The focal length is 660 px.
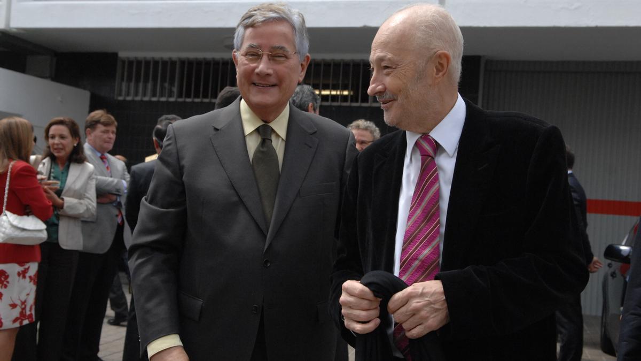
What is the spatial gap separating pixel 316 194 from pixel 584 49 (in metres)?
8.27

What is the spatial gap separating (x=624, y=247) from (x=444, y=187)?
359 centimetres

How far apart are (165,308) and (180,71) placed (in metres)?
9.55

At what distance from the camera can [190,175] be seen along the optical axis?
97.5 inches

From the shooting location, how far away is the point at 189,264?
248 centimetres

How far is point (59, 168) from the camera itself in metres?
5.73

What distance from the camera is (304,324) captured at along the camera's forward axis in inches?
96.7

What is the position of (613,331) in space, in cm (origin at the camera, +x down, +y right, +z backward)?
(138, 268, -605)

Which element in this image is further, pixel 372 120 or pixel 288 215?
pixel 372 120

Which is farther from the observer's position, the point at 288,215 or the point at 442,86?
the point at 288,215

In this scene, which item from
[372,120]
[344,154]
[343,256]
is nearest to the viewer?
[343,256]

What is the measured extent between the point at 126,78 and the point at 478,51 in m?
6.05

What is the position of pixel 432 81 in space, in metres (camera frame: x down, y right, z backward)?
(-0.30, 0.34, -2.00)

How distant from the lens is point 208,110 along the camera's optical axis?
439 inches

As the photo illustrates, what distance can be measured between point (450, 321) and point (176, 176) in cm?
120

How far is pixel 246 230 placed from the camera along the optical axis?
2.41 metres

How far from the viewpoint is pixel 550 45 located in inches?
374

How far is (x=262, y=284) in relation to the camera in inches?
94.1

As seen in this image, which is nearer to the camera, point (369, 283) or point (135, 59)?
point (369, 283)

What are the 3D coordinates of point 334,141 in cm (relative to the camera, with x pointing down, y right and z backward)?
(-16, 6, -271)

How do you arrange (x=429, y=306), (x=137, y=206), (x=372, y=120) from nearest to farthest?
(x=429, y=306) < (x=137, y=206) < (x=372, y=120)

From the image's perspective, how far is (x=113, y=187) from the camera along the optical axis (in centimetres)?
598

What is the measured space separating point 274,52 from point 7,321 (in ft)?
11.3
